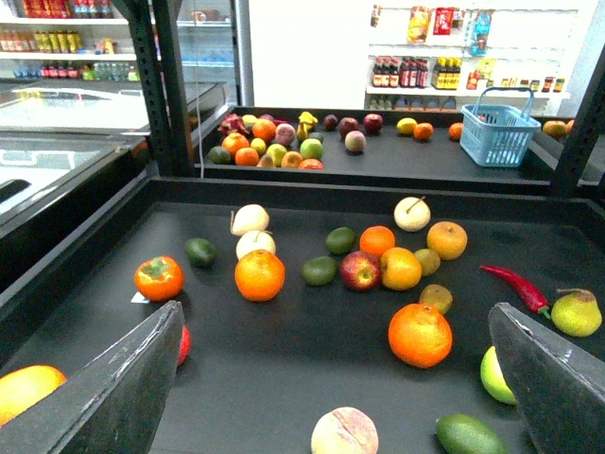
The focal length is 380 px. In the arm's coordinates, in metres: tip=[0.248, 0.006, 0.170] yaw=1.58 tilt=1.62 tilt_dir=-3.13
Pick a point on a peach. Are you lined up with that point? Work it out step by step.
Peach: at (343, 433)
Going straight down, the gripper lands: below the image
Gap right in the image ≈ 0.036 m
Gap up in the image ≈ 0.217 m
Image right, in the arm's axes = (cos(yaw), sin(yaw)) = (cos(1.58), sin(1.58)) = (-0.009, 1.000)
Image up, in the arm's axes = (-sin(yaw), cos(yaw)) = (-1.000, -0.009)
Move = gap right * image right + gap up * image up = 0.036 * (-0.009, 1.000) + 0.217 * (-1.000, -0.009) = (-0.217, 0.034) m
Goal = tip + move = (0.248, 0.006) + (-0.217, 0.034) = (0.031, 0.040) m
Distance to move = sqrt((-0.217)^2 + 0.034^2) = 0.220 m
Lined up (within 0.02 m)? 0.220 >= 0.02, so no
